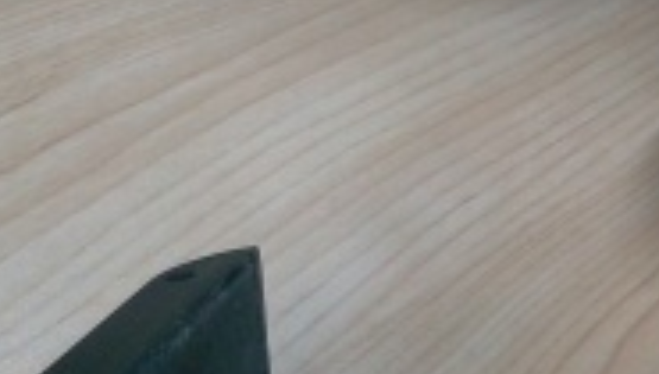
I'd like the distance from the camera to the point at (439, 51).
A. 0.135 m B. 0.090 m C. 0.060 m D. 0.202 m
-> D.
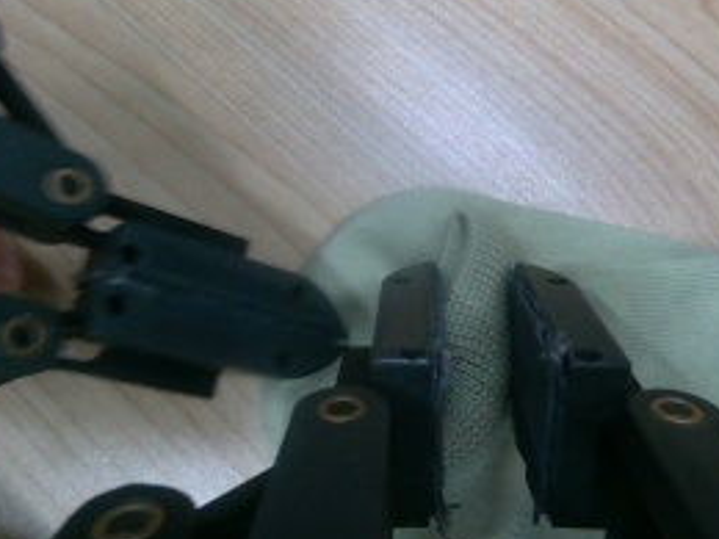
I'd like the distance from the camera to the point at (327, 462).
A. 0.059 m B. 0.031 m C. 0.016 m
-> A.
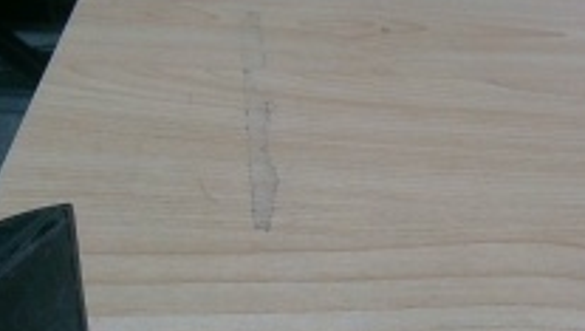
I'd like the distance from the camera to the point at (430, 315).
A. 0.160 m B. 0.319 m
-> A.
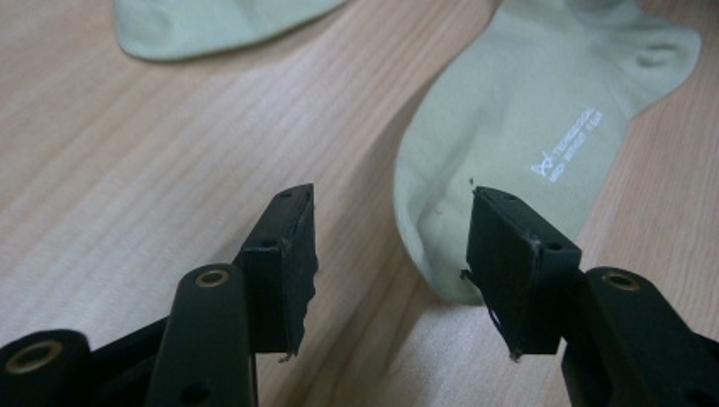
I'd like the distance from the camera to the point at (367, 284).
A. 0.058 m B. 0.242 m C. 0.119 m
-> C.
